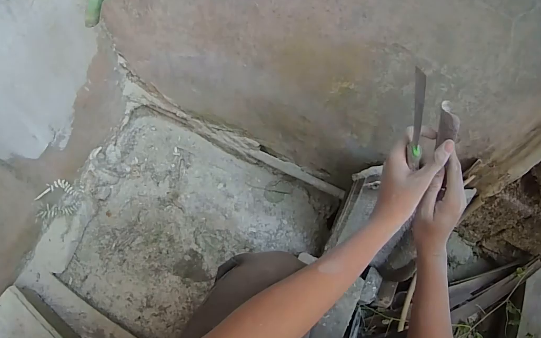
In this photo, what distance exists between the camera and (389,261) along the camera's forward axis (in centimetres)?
81.7

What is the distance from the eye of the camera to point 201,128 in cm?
87.6

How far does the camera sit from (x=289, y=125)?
0.70 metres

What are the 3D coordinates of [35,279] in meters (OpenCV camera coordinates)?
(-0.628, 0.340, 0.694)

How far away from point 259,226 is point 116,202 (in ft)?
1.34

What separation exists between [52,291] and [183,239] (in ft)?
1.32

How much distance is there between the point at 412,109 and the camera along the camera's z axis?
1.677 feet

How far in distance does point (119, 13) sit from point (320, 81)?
0.44 metres

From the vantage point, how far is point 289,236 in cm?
87.1

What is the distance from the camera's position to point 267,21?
1.549 feet

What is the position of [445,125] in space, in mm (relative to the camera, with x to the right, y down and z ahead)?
(228, -47, 369)

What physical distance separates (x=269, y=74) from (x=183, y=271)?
1.781 ft

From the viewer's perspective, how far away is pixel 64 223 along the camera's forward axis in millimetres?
749

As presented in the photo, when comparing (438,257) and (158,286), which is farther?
(158,286)

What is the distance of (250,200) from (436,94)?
0.57 m

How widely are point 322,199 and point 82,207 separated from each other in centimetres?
67.6

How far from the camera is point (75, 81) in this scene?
2.010ft

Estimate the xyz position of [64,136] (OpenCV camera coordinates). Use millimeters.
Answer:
(-480, -69, 644)

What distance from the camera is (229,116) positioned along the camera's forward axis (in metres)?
0.77
